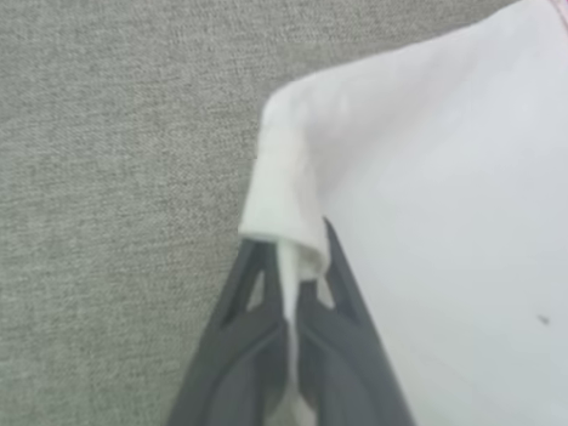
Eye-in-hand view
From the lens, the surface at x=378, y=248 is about 15.3 cm away.
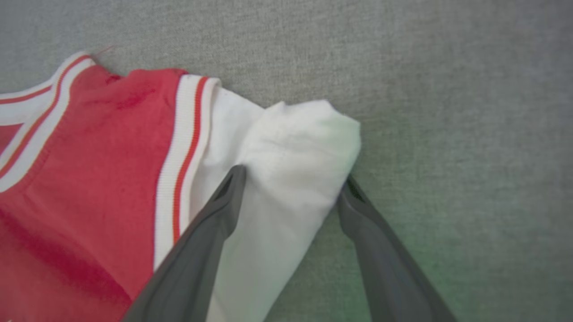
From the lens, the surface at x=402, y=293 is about 5.8 cm away.
